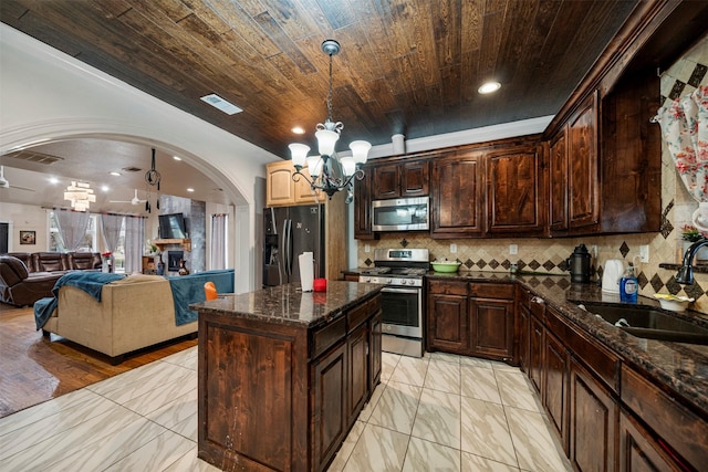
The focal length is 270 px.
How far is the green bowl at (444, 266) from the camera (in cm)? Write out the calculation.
Opposite edges: (430, 264), (460, 264)
Physical span ≈ 36.8 cm
Apparent span = 460 − 430 = 30 px
Distance = focal length × physical span ÷ apparent span = 270 × 36.8 ÷ 30 = 331.2 cm
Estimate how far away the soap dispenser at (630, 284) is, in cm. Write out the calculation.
Opposite edges: (629, 264), (628, 303)
Physical span ≈ 24.6 cm
Apparent span = √((629 − 628)² + (303 − 264)²) = 39 px
Distance = focal length × physical span ÷ apparent span = 270 × 24.6 ÷ 39 = 170.3 cm
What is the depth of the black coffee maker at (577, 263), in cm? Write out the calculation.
Opposite edges: (581, 243), (581, 283)
Physical span ≈ 36.9 cm
Apparent span = 283 − 243 = 40 px
Distance = focal length × physical span ÷ apparent span = 270 × 36.9 ÷ 40 = 249.1 cm
